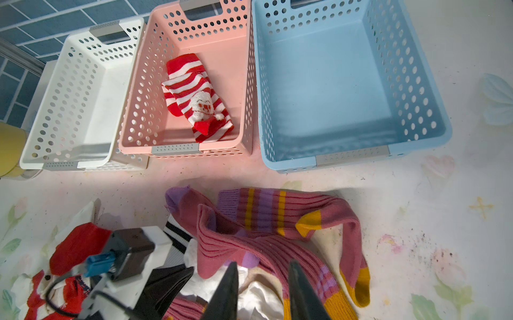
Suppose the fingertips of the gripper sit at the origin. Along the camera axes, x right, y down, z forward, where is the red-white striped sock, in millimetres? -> (-111, -154, 211)
